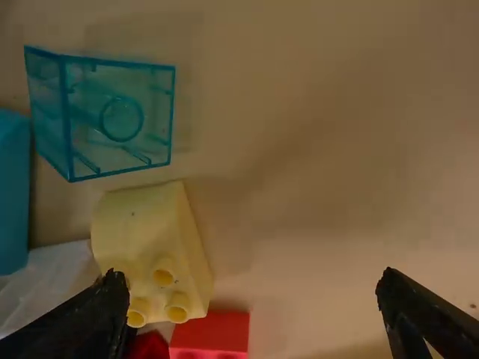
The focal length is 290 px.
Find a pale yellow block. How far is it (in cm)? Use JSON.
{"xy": [150, 239], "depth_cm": 10.5}
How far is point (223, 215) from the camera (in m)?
0.115
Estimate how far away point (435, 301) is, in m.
0.071
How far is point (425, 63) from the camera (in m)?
0.090
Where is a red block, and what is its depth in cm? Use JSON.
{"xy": [211, 335], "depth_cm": 12.4}
